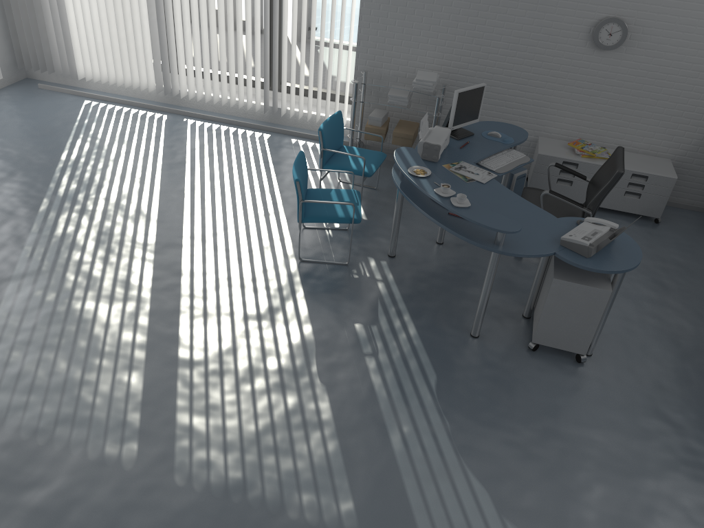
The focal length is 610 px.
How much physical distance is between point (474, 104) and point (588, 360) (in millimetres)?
2239

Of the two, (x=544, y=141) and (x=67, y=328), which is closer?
(x=67, y=328)

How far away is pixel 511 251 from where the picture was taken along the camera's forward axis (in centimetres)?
370

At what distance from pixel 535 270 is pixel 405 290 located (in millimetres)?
1142

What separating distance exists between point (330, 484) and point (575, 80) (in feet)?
14.4

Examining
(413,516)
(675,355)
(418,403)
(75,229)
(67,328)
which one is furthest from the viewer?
(75,229)

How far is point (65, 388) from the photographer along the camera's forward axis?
3.53 m

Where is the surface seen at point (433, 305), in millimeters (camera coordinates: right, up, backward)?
(593, -303, -4434)

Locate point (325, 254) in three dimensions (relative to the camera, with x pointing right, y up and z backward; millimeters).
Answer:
(-211, 74, -4858)

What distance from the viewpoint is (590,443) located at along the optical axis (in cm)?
350

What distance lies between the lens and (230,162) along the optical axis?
6.05 m

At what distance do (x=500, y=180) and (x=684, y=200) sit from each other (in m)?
2.00

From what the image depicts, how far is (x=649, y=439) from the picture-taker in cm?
356

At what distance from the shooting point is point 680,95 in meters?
5.51

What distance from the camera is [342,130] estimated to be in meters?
5.55

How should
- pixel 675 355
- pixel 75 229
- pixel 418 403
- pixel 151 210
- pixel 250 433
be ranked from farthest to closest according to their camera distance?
1. pixel 151 210
2. pixel 75 229
3. pixel 675 355
4. pixel 418 403
5. pixel 250 433

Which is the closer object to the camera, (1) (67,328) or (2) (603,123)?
(1) (67,328)

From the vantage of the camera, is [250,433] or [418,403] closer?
[250,433]

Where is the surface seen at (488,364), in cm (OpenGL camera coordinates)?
(89, -65, -398)

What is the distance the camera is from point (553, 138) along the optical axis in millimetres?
6011

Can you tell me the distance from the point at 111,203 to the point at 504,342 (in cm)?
345

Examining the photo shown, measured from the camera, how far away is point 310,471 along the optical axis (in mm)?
3197

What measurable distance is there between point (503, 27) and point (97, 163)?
158 inches
